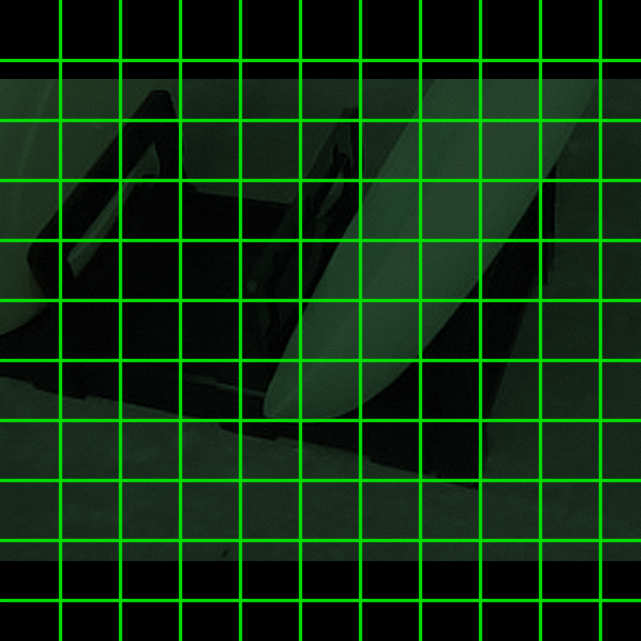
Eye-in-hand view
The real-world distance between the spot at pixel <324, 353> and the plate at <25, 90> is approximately 0.132 meters.
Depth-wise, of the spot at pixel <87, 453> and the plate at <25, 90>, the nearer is the plate at <25, 90>.
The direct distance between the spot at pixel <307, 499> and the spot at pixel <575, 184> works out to 0.199 meters.
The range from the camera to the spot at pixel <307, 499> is 0.362 meters.
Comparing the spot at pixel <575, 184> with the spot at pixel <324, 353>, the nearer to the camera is the spot at pixel <324, 353>.
